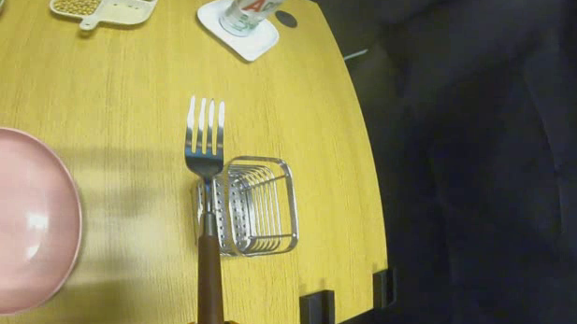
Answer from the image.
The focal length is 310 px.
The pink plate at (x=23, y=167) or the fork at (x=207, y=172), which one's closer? fork
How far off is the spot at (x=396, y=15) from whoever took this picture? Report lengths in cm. 77.0
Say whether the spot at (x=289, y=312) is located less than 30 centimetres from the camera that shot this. No.
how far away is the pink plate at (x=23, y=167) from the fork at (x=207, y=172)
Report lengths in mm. 221
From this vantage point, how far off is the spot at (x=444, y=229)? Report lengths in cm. 77.0
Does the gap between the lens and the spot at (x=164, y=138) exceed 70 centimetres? No.
